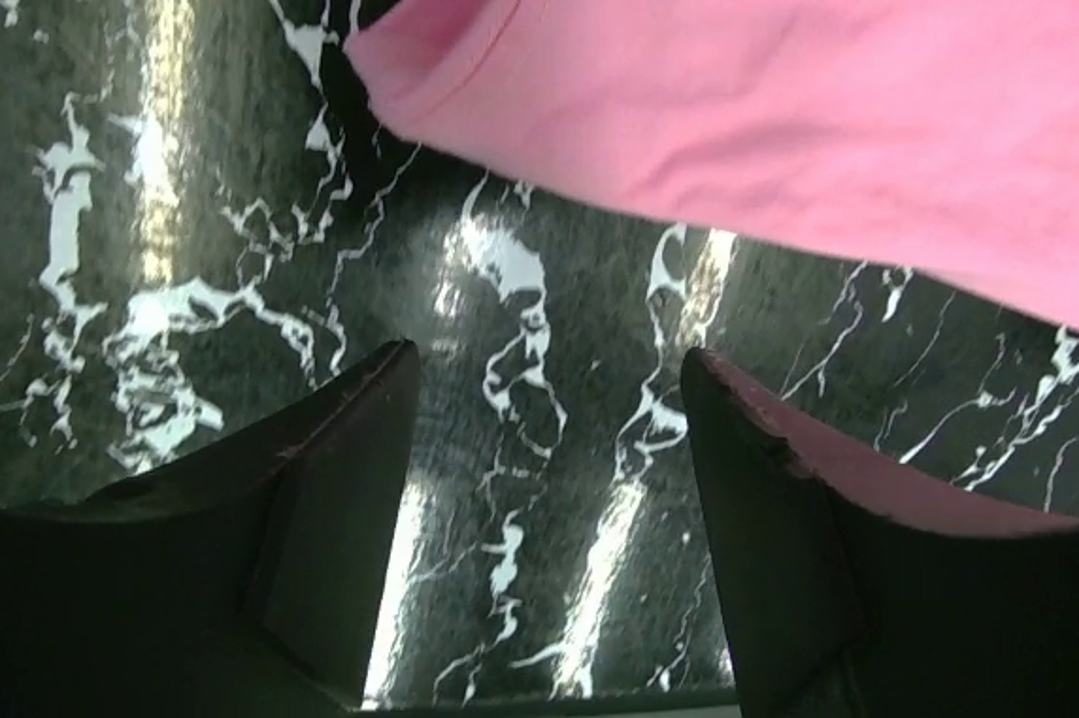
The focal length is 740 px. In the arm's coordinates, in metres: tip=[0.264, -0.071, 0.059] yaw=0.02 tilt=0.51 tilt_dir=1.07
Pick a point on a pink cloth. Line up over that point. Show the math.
Pink cloth: at (855, 36)
Spot straight below the gripper: (500, 271)
Gap right in the image ≈ 0.092 m
Gap up in the image ≈ 0.059 m
Image right, in the arm's axes = (cos(yaw), sin(yaw)) = (cos(0.02), sin(0.02)) = (1.000, 0.020)
Image up, in the arm's axes = (-sin(yaw), cos(yaw)) = (-0.020, 1.000)
Move = gap right · image right + gap up · image up = 0.092 · (1.000, 0.020) + 0.059 · (-0.020, 1.000) = (0.091, 0.061) m
New position = tip + move = (0.264, -0.071) + (0.091, 0.061) = (0.355, -0.010) m
Distance to move = √(0.091² + 0.061²) = 0.110 m
Lined up before the move (within 0.02 m)? 0.110 ≥ 0.02, so no
